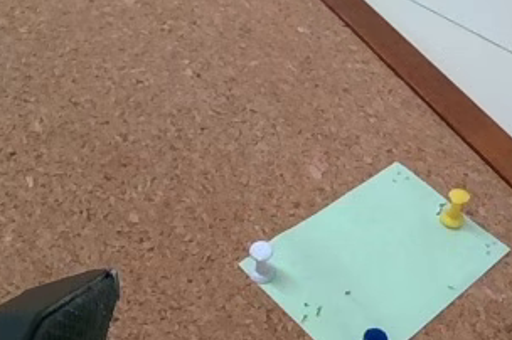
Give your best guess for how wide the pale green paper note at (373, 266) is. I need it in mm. Approx. 50 mm
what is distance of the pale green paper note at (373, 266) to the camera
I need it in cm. Approx. 20.1 cm
